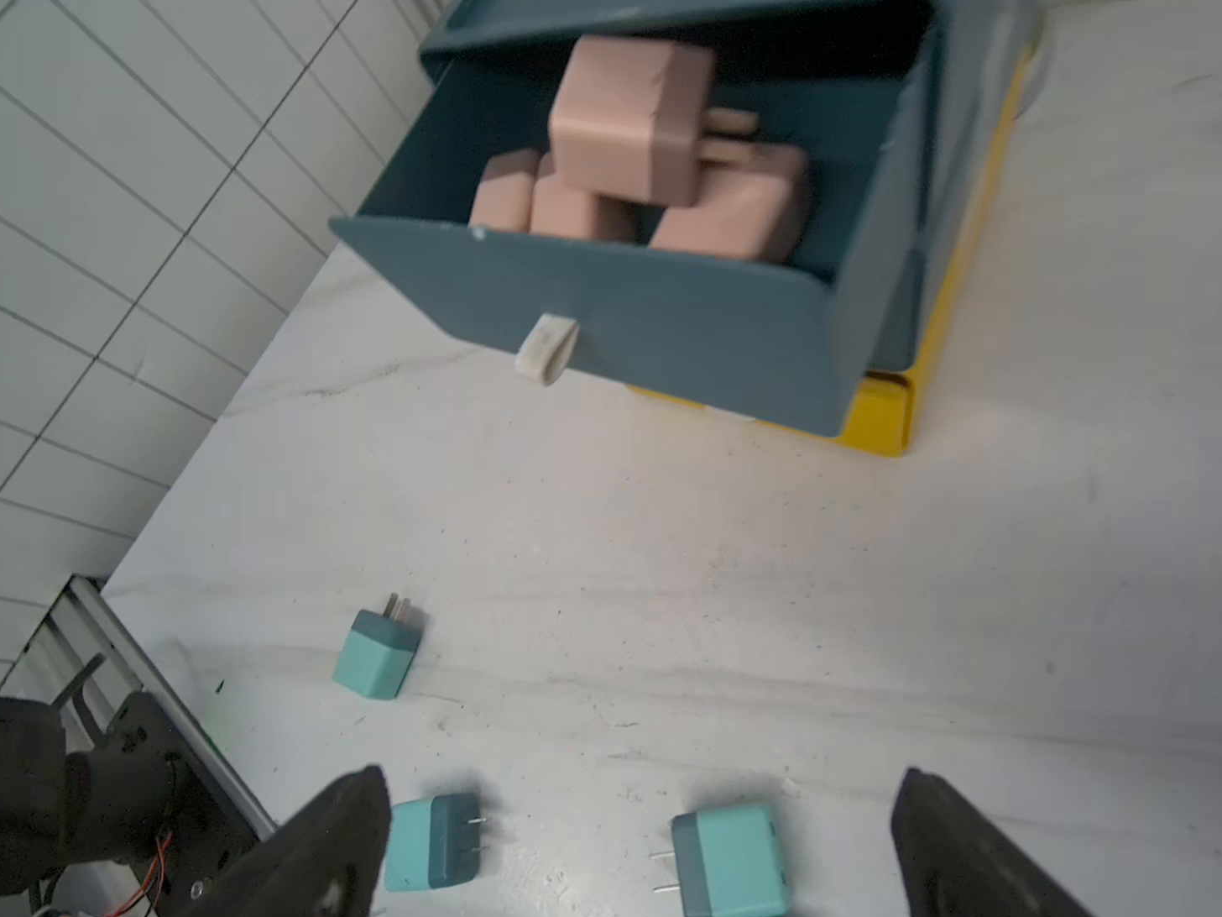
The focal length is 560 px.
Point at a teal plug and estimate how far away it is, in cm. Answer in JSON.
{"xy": [384, 639], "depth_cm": 36.7}
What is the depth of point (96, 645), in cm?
51.3
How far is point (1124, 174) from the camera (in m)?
0.33
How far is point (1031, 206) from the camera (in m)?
0.35
